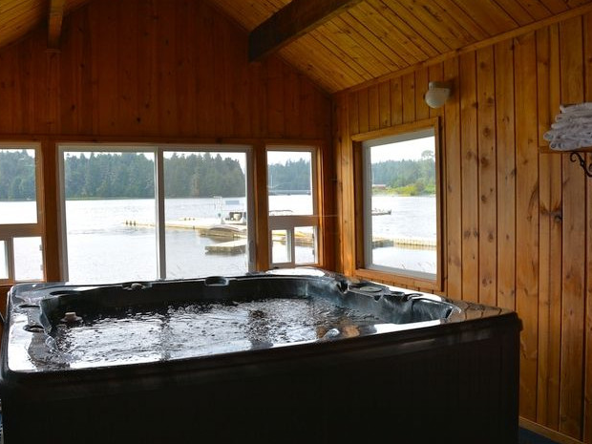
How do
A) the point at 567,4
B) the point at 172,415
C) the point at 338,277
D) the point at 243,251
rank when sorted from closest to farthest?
the point at 172,415, the point at 567,4, the point at 338,277, the point at 243,251

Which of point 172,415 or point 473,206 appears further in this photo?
point 473,206

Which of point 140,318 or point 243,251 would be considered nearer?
point 140,318

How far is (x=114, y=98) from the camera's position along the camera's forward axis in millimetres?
4187

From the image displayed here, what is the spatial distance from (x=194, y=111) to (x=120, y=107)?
55 cm

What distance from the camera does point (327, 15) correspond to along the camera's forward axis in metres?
3.29

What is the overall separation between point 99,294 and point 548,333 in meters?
2.33

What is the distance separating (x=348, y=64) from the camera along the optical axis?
4.18 m

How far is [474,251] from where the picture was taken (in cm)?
339

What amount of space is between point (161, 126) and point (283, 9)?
1243 millimetres

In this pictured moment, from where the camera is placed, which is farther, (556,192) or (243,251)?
(243,251)

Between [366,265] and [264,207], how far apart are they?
0.94 meters

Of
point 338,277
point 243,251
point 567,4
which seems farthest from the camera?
point 243,251

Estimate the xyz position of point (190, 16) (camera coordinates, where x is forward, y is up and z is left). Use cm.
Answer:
(442, 159, 82)

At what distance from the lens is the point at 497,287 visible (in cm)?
323

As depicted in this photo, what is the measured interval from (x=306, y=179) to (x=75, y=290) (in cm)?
237

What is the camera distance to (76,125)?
4.10 m

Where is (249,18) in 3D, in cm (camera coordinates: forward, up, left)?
(435, 154, 35)

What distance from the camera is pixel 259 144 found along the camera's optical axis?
4606 millimetres

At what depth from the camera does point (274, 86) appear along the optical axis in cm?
463

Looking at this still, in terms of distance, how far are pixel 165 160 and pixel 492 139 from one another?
7.86 feet

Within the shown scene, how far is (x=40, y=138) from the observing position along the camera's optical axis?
401 centimetres

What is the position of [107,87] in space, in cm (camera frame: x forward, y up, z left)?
(417, 99, 139)
